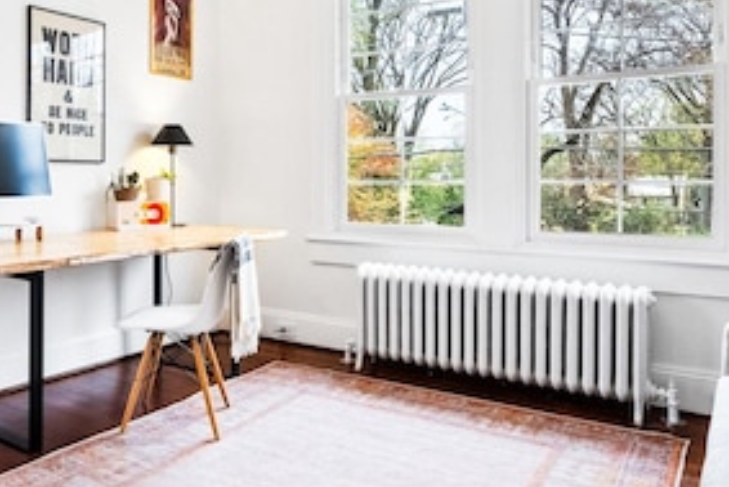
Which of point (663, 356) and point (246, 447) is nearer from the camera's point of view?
point (246, 447)

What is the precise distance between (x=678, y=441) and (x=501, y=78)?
192 centimetres

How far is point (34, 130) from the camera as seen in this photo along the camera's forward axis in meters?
3.17

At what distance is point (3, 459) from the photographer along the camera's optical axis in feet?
8.52

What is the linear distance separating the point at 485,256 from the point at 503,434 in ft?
3.72

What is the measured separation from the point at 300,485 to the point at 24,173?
1.88m

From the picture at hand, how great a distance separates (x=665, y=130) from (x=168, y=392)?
9.08 ft

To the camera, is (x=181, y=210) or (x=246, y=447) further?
(x=181, y=210)

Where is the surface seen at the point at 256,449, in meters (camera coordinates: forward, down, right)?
(2.91, 0.83, -0.46)

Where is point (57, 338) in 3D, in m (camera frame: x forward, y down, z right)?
(3.66, 0.53, -1.68)

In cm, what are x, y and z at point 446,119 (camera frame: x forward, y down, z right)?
(435, -73, 43)

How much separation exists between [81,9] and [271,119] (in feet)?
4.95

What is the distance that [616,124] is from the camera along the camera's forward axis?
397 cm

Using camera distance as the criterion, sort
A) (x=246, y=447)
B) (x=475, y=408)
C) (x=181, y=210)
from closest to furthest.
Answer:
(x=246, y=447), (x=475, y=408), (x=181, y=210)

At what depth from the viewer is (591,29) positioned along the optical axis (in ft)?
13.1

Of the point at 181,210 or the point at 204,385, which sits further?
the point at 181,210

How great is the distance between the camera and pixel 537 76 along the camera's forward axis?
4.09 m

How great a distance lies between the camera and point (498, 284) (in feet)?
13.0

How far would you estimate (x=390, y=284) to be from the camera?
13.7 ft

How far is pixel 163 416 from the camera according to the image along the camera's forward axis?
10.5 ft

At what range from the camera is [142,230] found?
12.5 ft

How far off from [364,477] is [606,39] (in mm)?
2555

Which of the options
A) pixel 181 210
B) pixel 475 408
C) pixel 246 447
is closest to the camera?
pixel 246 447
